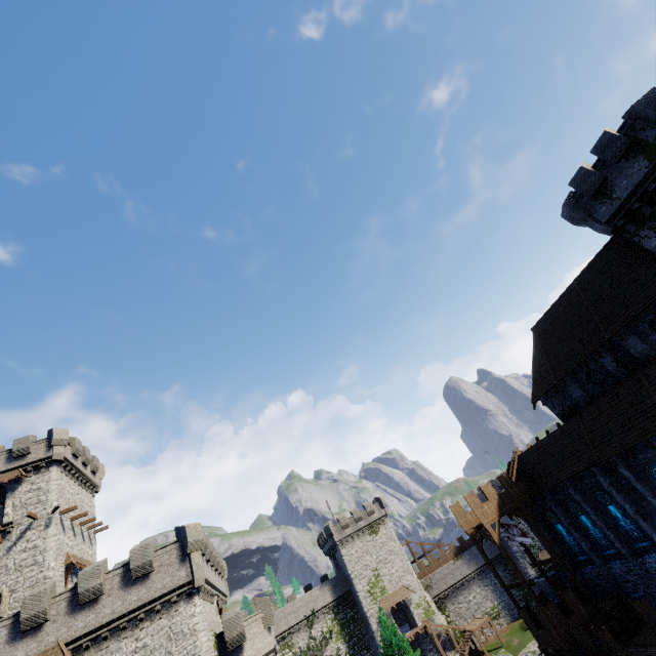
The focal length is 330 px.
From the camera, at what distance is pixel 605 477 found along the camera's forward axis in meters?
23.8

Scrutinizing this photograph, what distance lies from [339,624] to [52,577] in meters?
40.8

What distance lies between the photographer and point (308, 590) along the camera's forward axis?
54.1 meters

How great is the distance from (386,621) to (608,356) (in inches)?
1342

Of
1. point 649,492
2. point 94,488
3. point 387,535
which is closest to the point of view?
point 649,492

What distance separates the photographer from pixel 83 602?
2105cm

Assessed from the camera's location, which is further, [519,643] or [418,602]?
[418,602]

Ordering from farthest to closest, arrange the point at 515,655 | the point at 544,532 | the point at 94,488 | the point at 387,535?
the point at 387,535 → the point at 515,655 → the point at 94,488 → the point at 544,532

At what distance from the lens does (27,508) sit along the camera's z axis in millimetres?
28938

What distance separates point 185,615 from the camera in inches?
857

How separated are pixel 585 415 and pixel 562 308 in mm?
9323

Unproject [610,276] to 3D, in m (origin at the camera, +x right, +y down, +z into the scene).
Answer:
(21.17, -3.88, 24.59)

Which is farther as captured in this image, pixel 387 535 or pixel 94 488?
pixel 387 535

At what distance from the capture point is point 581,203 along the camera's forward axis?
914 inches

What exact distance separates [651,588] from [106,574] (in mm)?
37148

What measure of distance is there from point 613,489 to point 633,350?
32.7 ft

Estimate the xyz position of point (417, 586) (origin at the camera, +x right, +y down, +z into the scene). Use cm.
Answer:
(1390, 4012, 5084)

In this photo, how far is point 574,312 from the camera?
2748 centimetres

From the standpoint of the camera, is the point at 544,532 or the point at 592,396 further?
the point at 544,532

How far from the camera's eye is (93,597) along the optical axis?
837 inches

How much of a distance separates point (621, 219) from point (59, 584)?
50481mm

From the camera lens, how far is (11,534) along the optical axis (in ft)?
90.3

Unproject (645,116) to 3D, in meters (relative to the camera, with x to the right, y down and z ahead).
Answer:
(18.45, -12.31, 19.08)
